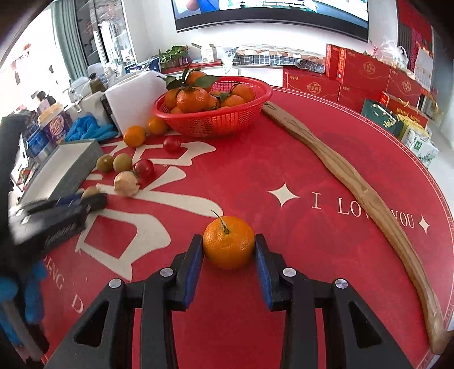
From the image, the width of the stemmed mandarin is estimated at three centimetres.
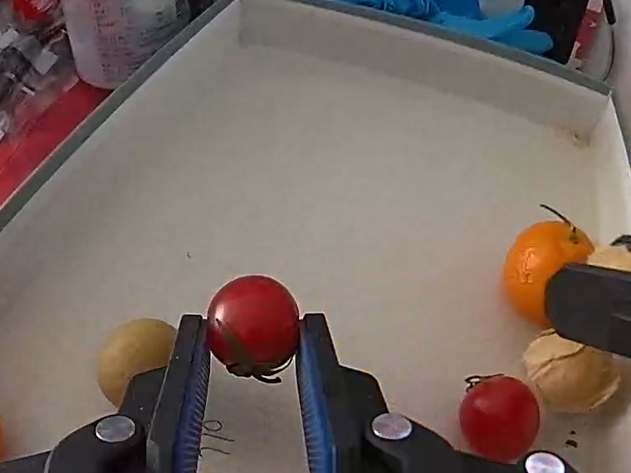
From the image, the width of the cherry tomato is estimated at two centimetres.
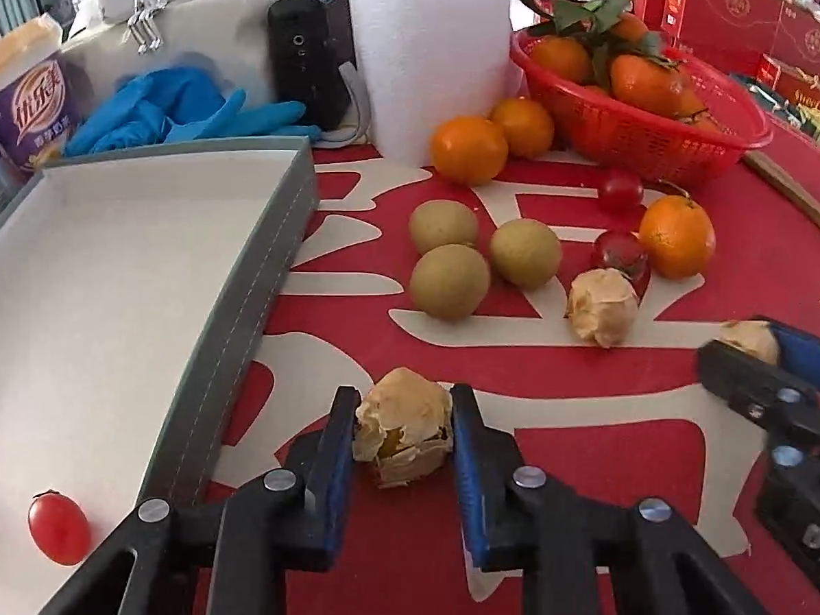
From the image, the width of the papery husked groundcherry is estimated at two centimetres.
